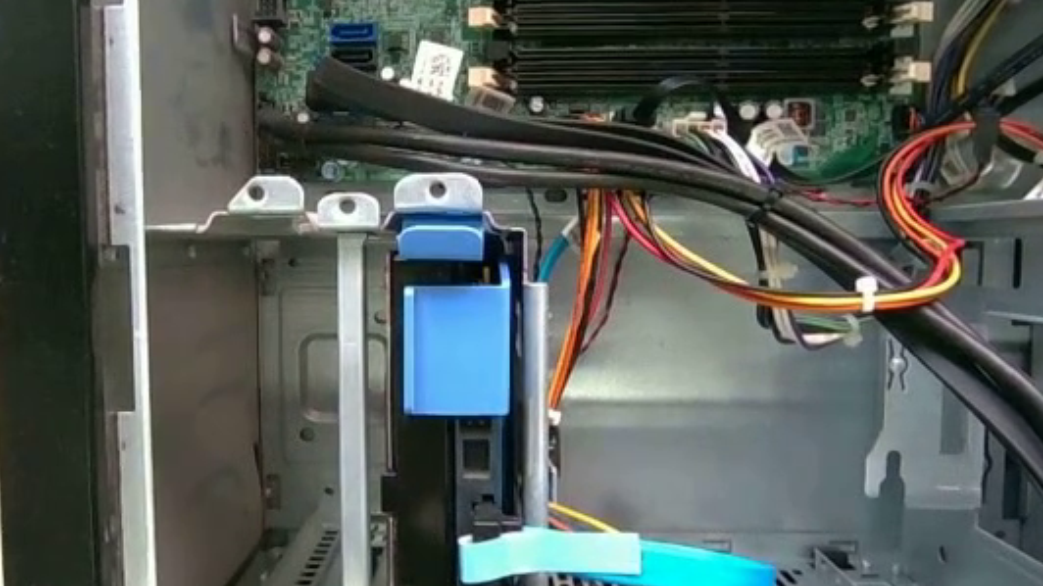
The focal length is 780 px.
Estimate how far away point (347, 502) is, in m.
0.161
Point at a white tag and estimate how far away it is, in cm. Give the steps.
Position in the image: (436, 69)
Edges: (429, 95), (443, 46)
Size in pixels = √((443 − 429)² + (95 − 46)²) = 51 px
Actual size ≈ 1.5 cm
Distance = focal length × actual size ÷ size in pixels = 780 × 1.5 ÷ 51 = 22.9 cm
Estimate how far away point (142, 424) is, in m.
0.149
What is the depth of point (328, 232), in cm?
15.9
